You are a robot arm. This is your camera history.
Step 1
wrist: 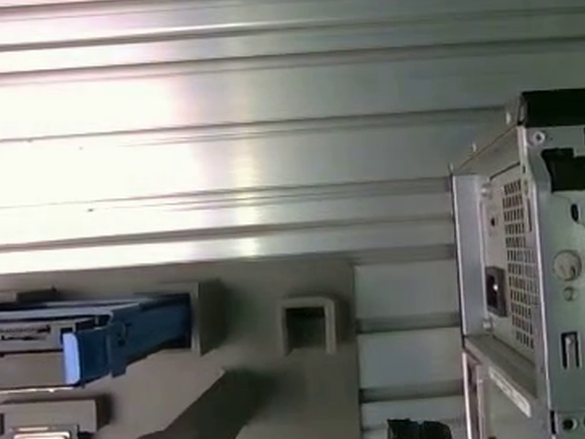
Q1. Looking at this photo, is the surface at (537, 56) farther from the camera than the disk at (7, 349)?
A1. Yes.

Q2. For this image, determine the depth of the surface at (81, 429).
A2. ~36.9 cm.

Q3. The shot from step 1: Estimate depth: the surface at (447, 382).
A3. ~36.4 cm.

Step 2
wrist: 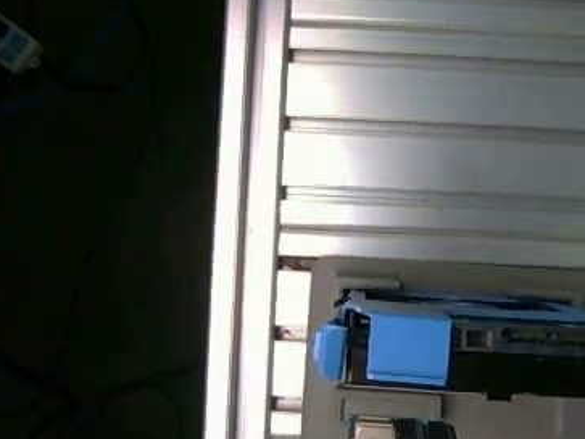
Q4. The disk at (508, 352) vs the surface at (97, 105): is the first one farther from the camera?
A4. No.

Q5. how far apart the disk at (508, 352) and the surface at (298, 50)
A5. ~23.2 cm.

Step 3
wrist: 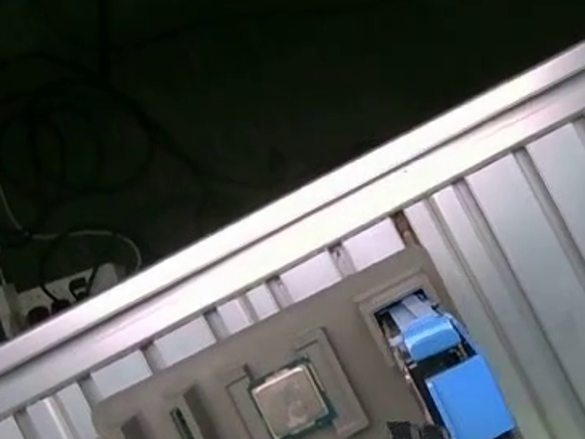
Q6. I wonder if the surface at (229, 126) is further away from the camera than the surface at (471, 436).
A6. Yes.

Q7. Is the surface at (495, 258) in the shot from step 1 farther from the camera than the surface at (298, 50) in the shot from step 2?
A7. No.

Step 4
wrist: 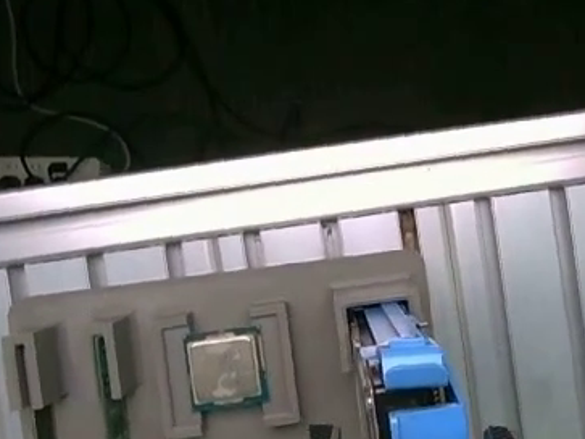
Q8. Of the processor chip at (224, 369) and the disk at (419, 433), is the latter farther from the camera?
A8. No.

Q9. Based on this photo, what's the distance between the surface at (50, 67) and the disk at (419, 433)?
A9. ~117.8 cm.

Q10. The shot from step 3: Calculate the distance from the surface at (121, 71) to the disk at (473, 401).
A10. ~114.8 cm.

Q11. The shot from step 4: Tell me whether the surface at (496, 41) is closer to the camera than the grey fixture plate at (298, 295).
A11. No.

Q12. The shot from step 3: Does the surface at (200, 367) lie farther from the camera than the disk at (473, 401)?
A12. Yes.

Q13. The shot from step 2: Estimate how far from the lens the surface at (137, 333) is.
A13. ~122.6 cm.

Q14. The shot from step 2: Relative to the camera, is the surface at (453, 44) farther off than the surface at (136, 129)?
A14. No.

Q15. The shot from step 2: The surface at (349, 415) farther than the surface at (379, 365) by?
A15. ~14.4 cm.

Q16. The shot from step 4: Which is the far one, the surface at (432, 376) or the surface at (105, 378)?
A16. The surface at (105, 378).

